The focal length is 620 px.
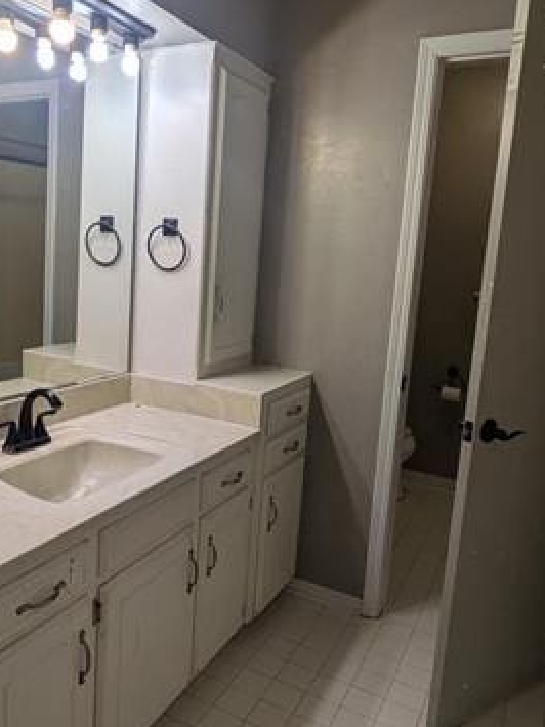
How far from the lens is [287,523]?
2.51 m

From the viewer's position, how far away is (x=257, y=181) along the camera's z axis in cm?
244

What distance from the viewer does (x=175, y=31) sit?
1955 millimetres

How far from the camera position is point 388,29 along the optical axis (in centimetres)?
229

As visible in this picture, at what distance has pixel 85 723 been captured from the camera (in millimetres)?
1417

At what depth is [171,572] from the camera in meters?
1.70

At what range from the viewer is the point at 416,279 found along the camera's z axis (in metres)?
2.37

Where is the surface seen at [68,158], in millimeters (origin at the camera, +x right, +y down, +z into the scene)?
(-706, -697, 2034)

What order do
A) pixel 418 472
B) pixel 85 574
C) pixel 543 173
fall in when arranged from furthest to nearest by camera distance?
pixel 418 472 → pixel 543 173 → pixel 85 574

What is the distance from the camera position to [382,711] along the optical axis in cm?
208

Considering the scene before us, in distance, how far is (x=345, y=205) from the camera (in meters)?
2.43

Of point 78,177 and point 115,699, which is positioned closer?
point 115,699

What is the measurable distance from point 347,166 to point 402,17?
53 centimetres

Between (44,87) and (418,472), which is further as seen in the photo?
(418,472)

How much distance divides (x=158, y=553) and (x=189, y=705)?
2.22ft

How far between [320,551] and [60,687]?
4.83 feet

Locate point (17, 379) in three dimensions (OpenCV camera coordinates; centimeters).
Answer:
(-83, 5, 191)

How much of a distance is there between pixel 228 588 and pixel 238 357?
0.87 m

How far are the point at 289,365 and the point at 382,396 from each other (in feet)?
1.28

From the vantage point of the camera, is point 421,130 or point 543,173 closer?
point 543,173

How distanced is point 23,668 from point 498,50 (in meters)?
2.26

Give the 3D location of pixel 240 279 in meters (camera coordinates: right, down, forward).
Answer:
(-0.15, -0.33, 2.44)

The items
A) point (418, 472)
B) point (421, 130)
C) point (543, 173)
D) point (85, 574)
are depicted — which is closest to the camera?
point (85, 574)
